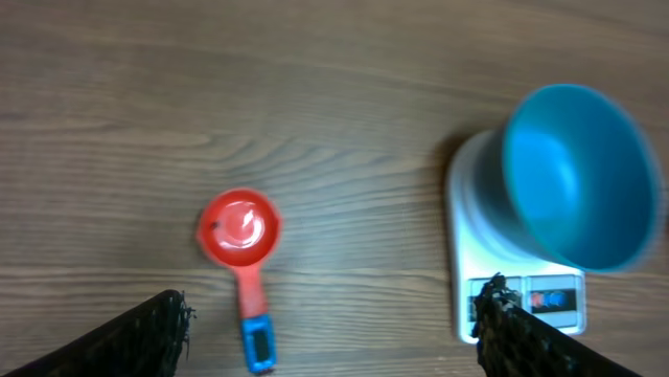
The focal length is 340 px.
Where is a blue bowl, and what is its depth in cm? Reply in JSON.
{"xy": [579, 167], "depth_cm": 35.9}
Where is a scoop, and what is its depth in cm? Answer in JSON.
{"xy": [240, 220], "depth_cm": 28.1}
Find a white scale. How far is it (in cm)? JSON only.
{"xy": [549, 283], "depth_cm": 35.7}
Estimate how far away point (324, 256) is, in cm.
32.1
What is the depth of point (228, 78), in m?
0.332
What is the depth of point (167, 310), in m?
0.086
